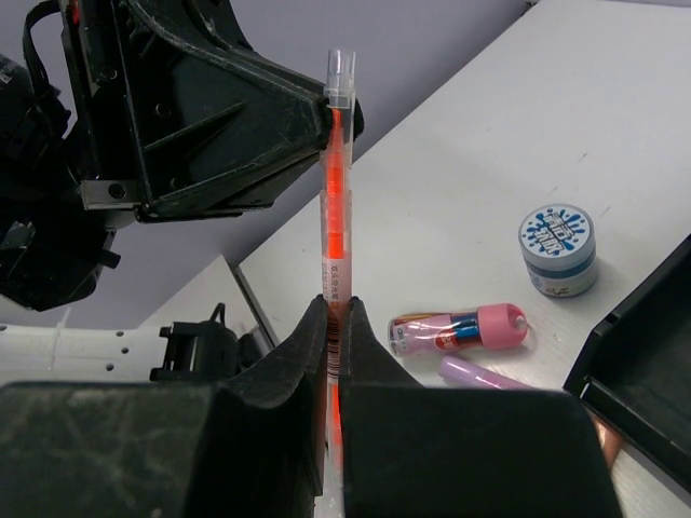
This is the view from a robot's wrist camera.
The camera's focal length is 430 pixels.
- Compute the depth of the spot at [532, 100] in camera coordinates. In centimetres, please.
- 59.2 centimetres
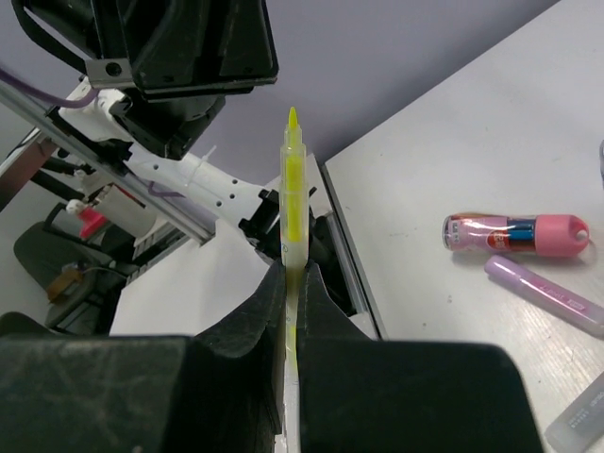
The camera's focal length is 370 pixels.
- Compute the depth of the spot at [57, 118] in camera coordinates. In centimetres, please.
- 43.0 centimetres
